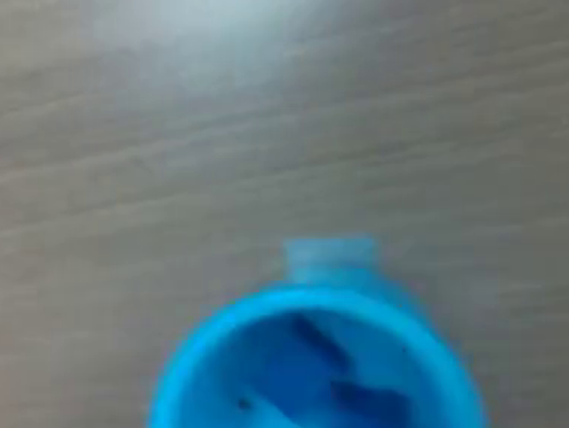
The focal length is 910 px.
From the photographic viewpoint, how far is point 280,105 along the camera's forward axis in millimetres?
328

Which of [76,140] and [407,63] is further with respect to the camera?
[76,140]

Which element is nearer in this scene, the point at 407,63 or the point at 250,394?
the point at 407,63

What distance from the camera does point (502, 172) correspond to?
32.3 centimetres

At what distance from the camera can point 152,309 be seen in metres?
0.35

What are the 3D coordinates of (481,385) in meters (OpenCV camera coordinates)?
(0.073, 0.064, 0.339)

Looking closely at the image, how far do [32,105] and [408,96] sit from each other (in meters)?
0.14

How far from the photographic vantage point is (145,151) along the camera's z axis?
338 mm

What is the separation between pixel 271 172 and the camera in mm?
333

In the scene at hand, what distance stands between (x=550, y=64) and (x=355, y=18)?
0.07m

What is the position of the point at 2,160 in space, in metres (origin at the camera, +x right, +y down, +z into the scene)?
(-0.107, -0.020, 0.345)

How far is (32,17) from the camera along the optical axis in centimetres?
33.4

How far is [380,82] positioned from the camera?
322mm

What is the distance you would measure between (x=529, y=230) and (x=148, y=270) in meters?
0.14

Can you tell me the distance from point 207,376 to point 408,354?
73mm

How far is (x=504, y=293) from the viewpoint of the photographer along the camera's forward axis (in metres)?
0.33

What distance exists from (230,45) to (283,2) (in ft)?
0.08

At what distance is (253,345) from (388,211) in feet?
0.23

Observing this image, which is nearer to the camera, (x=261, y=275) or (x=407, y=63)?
(x=407, y=63)

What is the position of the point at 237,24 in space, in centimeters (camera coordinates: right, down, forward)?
(-1.7, -6.8, 32.5)

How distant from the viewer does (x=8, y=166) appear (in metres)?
0.35
